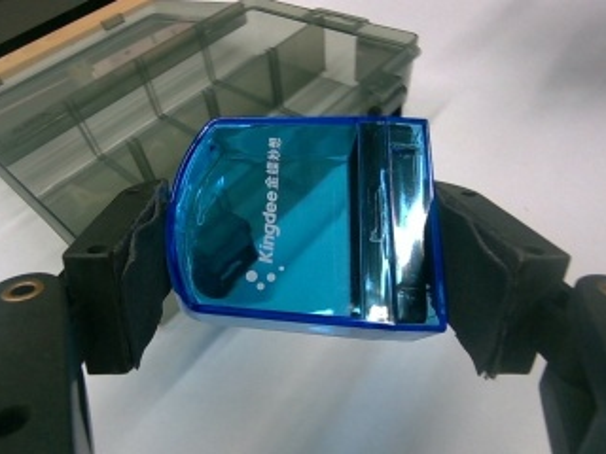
**Depth estimate for the table at <533, 104>, please.**
approx. 250 millimeters

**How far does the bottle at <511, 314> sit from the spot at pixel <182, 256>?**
not found

**How far from the camera would you say the spot at pixel <394, 201> is?**
approx. 97 millimeters

**The spot at pixel <569, 195> from the spot at pixel <173, 250>, distance?**
approx. 192 millimeters

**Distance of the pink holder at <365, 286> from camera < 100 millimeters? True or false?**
pink holder not visible

